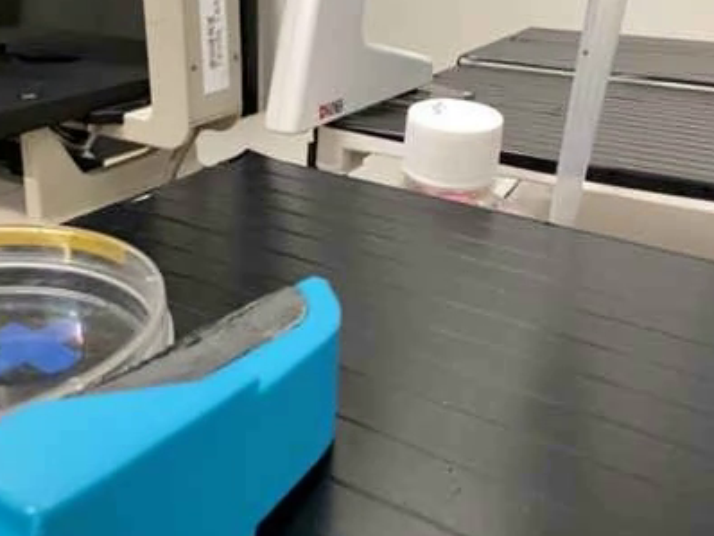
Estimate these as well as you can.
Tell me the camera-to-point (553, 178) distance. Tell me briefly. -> Roughly 397 mm from the viewpoint.
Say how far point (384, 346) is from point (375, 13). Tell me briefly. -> Just about 1127 mm.
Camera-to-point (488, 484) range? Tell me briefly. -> 162 mm.
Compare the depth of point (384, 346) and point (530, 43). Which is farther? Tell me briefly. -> The farther one is point (530, 43).
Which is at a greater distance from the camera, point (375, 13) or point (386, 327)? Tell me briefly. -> Point (375, 13) is the more distant one.
